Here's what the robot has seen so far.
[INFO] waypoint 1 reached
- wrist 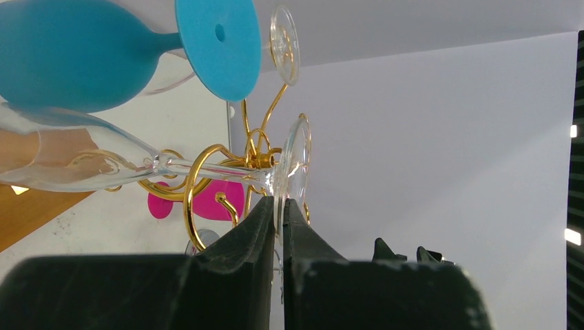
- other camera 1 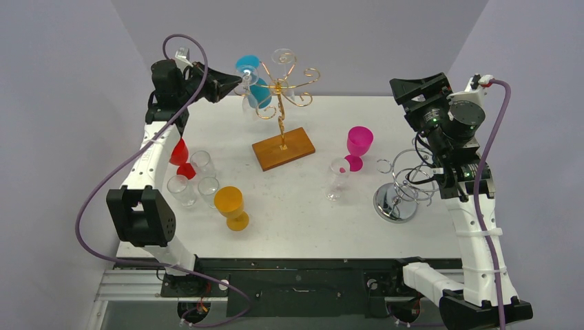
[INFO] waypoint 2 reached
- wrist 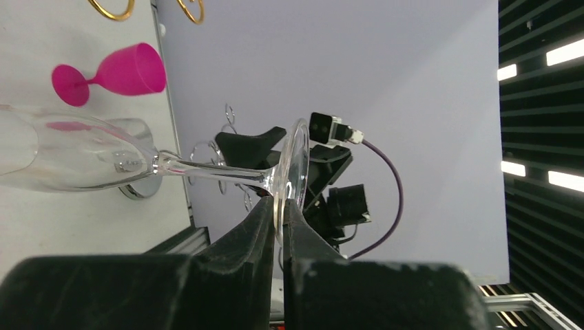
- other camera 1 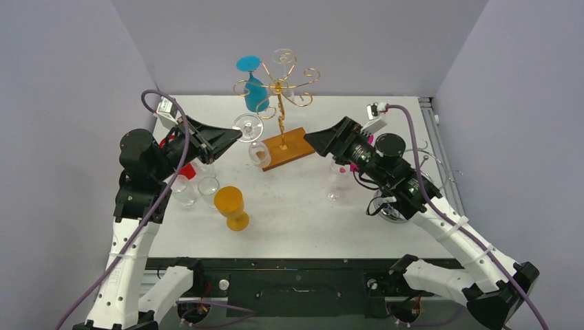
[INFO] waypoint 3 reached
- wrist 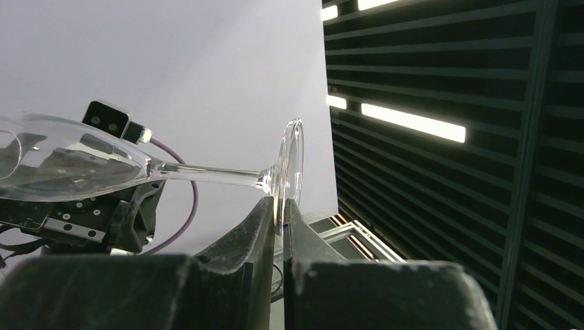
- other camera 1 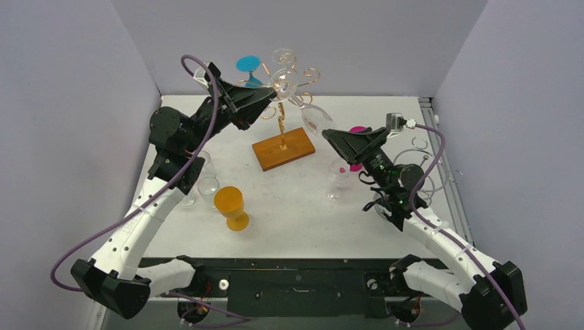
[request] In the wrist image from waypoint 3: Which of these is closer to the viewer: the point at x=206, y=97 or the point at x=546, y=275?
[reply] The point at x=206, y=97
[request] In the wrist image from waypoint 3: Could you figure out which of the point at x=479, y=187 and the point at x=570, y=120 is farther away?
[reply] The point at x=479, y=187
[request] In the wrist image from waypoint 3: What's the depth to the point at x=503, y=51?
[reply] 152.8 cm
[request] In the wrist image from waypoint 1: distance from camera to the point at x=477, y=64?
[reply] 81.0 cm
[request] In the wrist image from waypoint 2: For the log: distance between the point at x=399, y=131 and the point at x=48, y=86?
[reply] 82.0 cm
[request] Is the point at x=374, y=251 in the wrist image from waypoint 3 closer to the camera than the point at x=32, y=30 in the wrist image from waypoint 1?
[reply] No
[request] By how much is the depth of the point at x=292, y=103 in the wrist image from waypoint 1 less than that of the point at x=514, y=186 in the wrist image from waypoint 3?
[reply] 64.0 cm
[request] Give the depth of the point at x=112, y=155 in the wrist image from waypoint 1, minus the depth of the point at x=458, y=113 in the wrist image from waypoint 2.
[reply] -68.3 cm
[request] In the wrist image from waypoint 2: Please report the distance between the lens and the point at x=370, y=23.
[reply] 83.7 cm
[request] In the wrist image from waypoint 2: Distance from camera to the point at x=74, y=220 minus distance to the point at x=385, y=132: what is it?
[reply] -37.7 cm
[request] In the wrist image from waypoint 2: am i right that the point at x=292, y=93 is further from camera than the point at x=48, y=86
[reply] Yes
